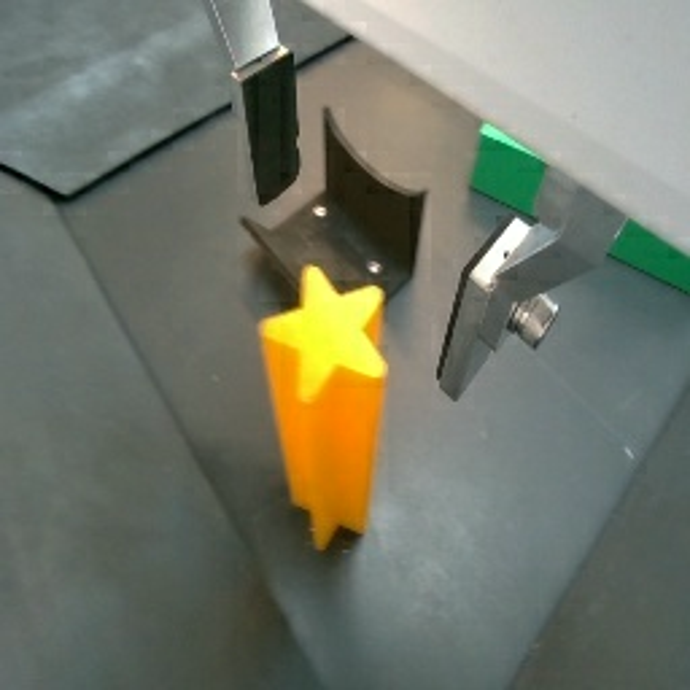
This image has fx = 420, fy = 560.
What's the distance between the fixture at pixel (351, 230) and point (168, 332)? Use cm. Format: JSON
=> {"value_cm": 18.3}
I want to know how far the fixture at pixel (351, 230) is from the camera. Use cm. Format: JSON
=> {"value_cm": 40.8}
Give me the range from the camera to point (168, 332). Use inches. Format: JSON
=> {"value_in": 14.4}
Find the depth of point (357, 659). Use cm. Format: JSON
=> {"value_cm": 25.5}
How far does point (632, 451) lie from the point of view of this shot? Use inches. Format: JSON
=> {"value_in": 12.3}
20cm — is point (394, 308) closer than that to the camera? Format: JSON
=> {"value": false}
